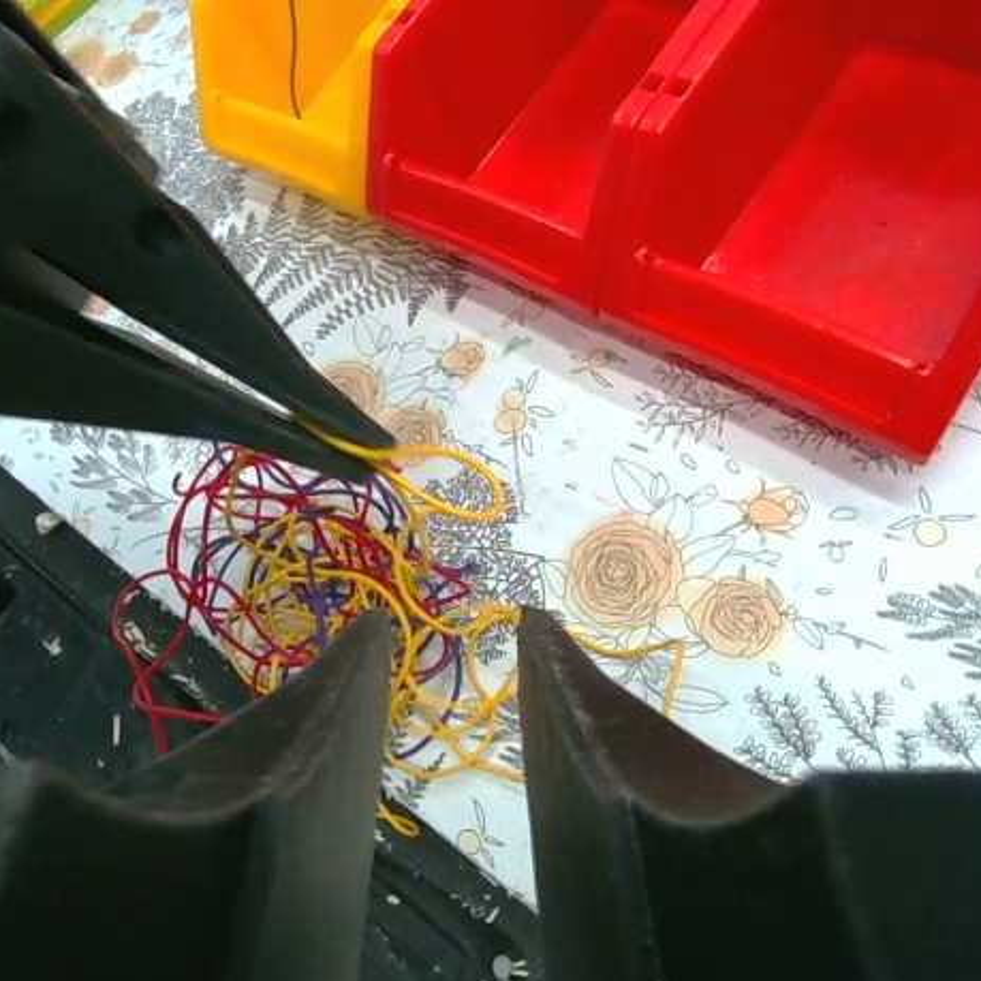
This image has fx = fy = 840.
Query: Sideways adjustment for the yellow bin at <285, 65>? Answer in cm. No need to be exact.
Result: 9 cm to the left
Query: Work out how far the gripper fingertips are from the floral cloth at <879, 610>. Answer in cm. No need to be exact.
Result: 17 cm
Query: how much further does the gripper need to advance to be level with the yellow bin at <285, 65>
Answer in cm. No need to be exact.
Result: 37 cm
